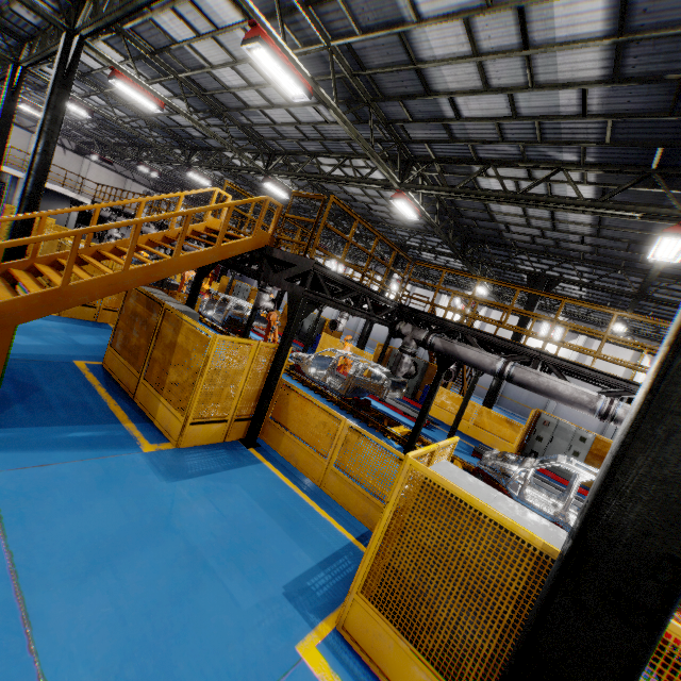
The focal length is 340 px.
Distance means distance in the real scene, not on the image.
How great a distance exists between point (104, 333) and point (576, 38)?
13.5m

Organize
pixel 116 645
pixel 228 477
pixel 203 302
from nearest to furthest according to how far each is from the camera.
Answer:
1. pixel 116 645
2. pixel 228 477
3. pixel 203 302

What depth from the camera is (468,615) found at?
11.1 feet

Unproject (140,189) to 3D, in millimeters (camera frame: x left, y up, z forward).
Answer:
(22797, 17204, 38906)

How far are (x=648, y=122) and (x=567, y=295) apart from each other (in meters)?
16.9

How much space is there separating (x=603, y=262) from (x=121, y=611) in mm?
18447

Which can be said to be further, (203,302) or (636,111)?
(203,302)

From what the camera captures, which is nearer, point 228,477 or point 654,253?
point 228,477

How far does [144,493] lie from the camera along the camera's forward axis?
16.2 feet

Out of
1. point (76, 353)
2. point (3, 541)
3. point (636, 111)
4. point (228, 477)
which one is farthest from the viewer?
point (76, 353)

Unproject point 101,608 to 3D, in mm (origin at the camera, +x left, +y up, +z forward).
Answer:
(2314, -2593, 3299)

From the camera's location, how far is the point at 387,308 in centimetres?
984

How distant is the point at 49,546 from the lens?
3.69 metres

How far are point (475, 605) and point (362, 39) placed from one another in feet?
33.2

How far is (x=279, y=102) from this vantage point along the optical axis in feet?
38.1

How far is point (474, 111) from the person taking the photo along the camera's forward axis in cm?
848

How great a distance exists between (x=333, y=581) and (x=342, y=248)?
35201 millimetres

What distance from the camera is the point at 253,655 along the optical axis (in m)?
3.38

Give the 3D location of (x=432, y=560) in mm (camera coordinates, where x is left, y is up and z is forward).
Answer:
(-950, -2267, 3514)

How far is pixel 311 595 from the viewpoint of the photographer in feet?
14.1

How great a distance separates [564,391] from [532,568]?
16.6 ft

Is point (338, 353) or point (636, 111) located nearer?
point (636, 111)

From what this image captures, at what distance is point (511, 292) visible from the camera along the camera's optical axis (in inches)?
1055
